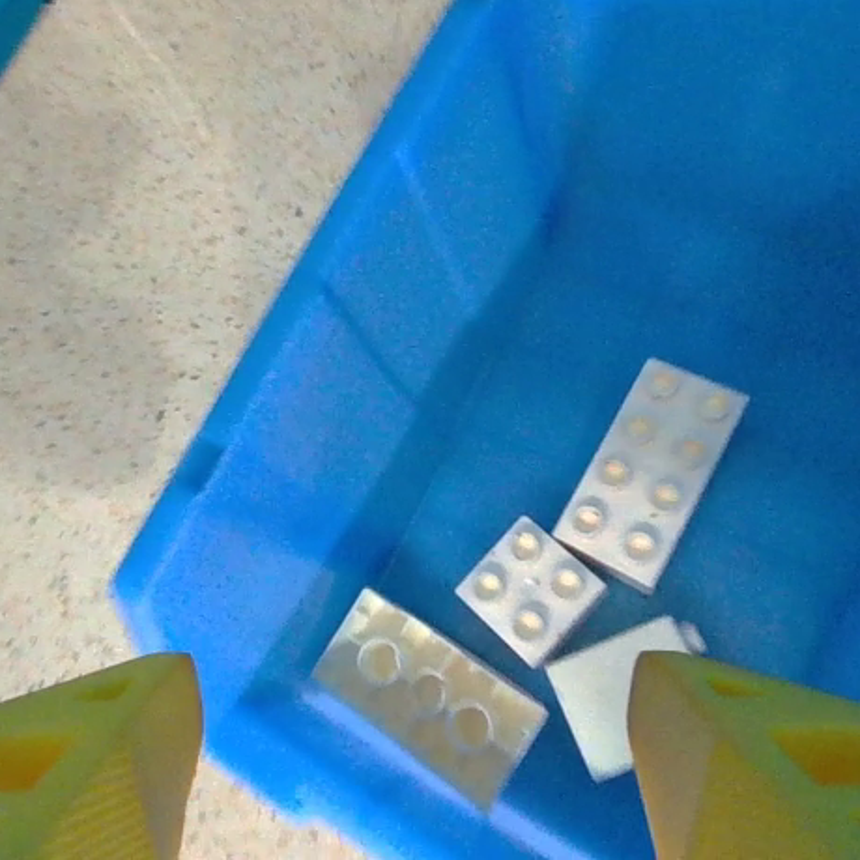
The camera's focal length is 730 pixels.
L/R of the low blue plastic tray at (279, 487) w.r.t. gripper	Left.
TCP approach offset of the low blue plastic tray at (279, 487)	3.3 inches.
